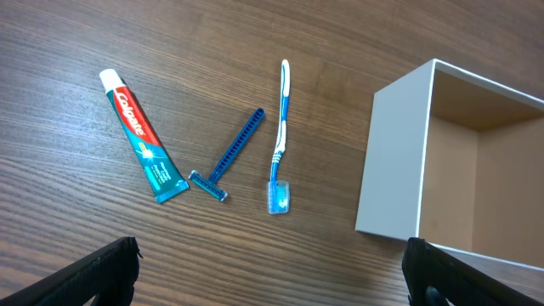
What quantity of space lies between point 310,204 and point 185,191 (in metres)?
0.14

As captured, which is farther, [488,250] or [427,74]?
[488,250]

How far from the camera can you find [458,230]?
37.4 centimetres

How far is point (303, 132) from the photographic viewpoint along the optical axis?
13.38 inches

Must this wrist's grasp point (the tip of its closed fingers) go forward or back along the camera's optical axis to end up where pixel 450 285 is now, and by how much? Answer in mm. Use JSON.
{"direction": "back", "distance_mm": 25}

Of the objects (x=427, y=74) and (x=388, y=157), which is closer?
(x=427, y=74)

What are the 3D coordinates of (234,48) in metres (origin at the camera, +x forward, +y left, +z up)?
(0.335, 0.046, 0.128)

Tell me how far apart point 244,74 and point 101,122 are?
0.16m

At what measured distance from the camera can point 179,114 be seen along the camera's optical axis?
306 mm

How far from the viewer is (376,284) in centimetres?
33.2

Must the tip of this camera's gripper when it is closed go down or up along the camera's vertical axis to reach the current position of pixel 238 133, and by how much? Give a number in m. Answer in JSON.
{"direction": "up", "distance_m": 0.057}

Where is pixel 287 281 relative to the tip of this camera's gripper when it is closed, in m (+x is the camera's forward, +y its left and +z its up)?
(0.211, -0.018, -0.109)

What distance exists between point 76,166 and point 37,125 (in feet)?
0.18

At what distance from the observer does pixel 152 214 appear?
28.3 cm

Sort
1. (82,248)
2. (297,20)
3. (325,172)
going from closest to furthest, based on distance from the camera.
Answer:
(82,248)
(325,172)
(297,20)

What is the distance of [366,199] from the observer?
0.33 metres

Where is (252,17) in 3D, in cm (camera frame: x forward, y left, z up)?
(34.9, 2.6, 17.3)

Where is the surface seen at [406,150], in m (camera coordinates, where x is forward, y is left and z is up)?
(0.281, -0.138, 0.003)

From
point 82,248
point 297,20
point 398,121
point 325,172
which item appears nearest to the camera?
point 82,248

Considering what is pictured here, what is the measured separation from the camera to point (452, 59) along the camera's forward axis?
0.42 meters

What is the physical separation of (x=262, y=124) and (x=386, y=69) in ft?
0.66

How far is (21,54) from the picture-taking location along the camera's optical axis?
0.907 feet

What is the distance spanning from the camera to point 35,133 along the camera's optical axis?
0.879 feet

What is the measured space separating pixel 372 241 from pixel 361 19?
0.30 m

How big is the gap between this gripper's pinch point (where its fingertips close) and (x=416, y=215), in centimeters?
20.5

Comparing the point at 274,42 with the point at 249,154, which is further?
the point at 274,42

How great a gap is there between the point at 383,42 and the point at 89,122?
38.8cm
